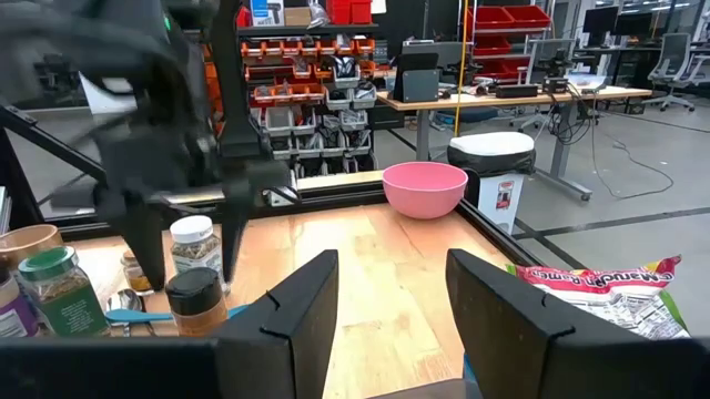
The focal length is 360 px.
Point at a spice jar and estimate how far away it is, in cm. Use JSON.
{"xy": [193, 289], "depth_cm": 30.3}
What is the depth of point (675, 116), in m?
4.780
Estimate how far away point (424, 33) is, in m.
4.795
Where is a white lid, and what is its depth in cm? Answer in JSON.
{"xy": [191, 228], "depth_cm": 40.7}
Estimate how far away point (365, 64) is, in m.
2.166
